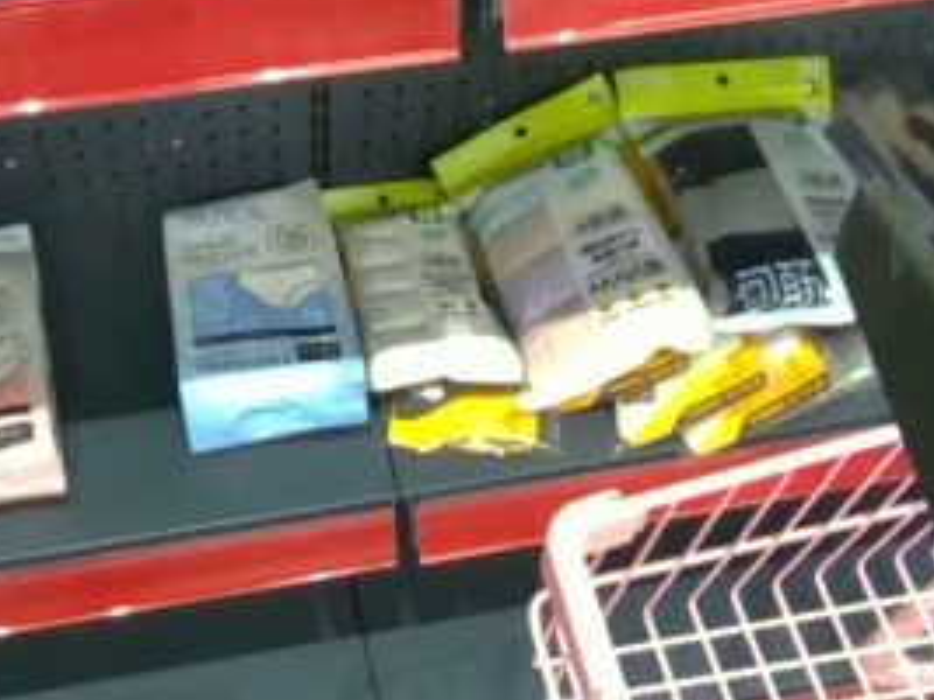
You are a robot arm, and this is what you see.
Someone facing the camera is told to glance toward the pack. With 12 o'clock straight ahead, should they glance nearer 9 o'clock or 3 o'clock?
3 o'clock
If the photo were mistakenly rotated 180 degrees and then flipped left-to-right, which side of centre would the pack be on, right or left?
left
